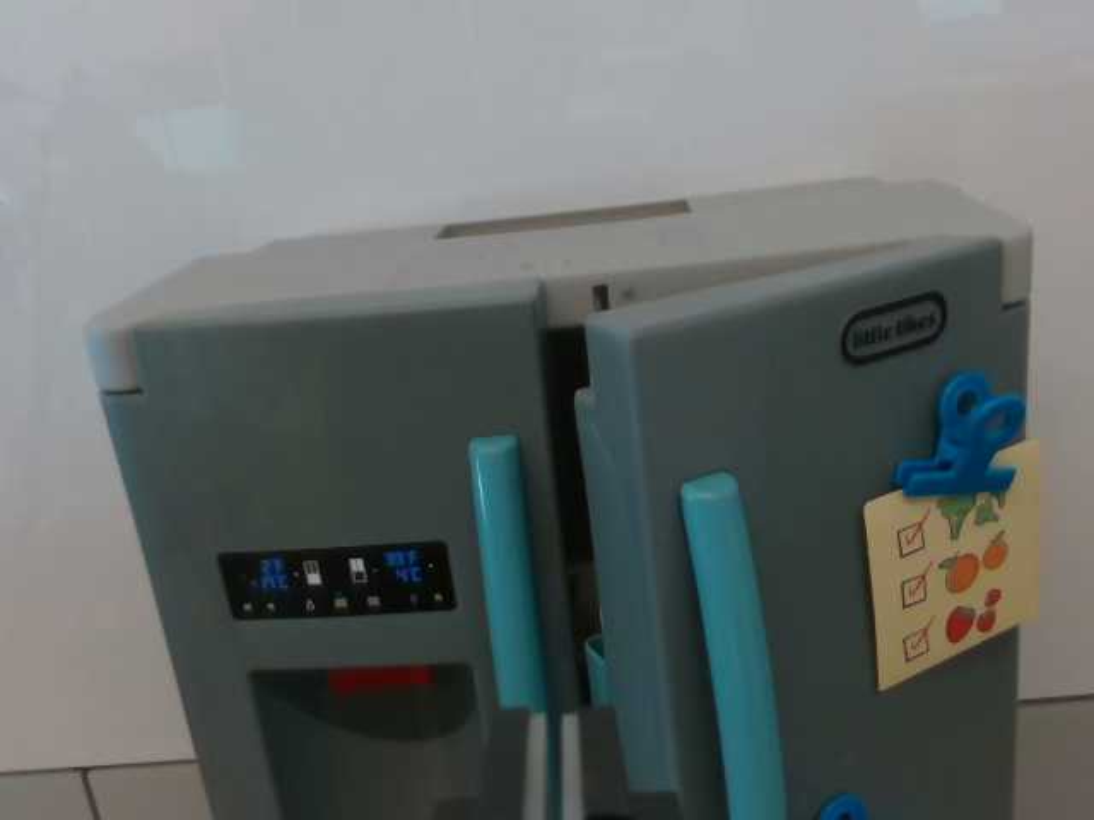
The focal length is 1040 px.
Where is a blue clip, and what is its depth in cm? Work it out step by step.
Location: (964, 427)
Opposite edges: (941, 494), (1002, 395)
Size in the image = √((1002 - 941)² + (494 - 395)²) = 116 px
Physical size ≈ 4.4 cm
Depth = focal length × physical size / size in the image = 1040 × 4.4 / 116 = 39.4 cm
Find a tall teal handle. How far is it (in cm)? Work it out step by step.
Location: (735, 656)
Opposite edges: (707, 653), (766, 644)
Size in the image = √((766 - 707)² + (653 - 644)²) = 60 px
Physical size ≈ 2.0 cm
Depth = focal length × physical size / size in the image = 1040 × 2.0 / 60 = 34.7 cm
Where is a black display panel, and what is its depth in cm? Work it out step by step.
Location: (337, 581)
Opposite edges: (224, 588), (449, 575)
Size in the image = √((449 - 224)² + (588 - 575)²) = 225 px
Physical size ≈ 9.3 cm
Depth = focal length × physical size / size in the image = 1040 × 9.3 / 225 = 43.0 cm
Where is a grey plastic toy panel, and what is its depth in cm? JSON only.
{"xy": [780, 513], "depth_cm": 35.5}
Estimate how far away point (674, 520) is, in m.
0.334
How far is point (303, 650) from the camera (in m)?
0.432
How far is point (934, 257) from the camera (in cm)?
38.0
